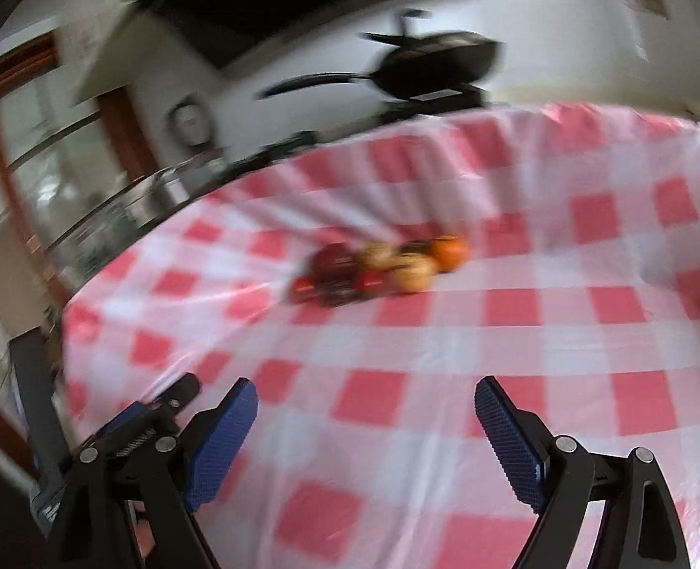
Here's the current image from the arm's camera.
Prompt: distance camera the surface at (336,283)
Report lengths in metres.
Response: Roughly 0.357 m

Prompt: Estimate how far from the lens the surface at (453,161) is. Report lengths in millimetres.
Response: Roughly 285 mm

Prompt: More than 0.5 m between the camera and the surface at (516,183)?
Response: No

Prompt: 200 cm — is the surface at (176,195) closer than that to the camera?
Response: Yes

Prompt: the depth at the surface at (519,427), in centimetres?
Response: Roughly 7.0 cm

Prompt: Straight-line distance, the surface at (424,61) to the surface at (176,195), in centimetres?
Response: Roughly 93.7 cm

